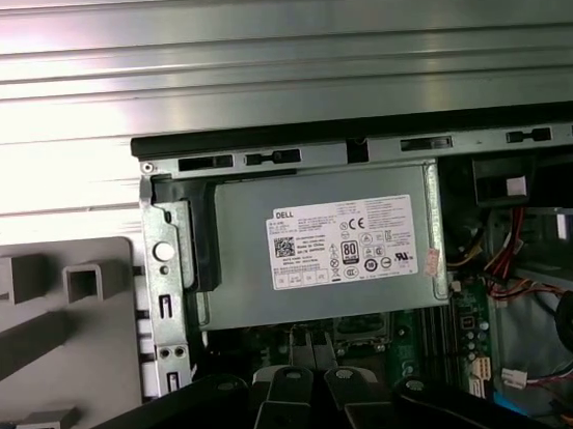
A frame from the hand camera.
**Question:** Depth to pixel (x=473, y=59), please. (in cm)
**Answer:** It's 37.5 cm away.

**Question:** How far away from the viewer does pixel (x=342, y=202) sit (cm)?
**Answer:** Close to 21.7 cm.

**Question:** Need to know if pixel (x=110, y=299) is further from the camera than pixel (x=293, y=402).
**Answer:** yes

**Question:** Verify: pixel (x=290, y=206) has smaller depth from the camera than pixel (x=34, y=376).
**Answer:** yes

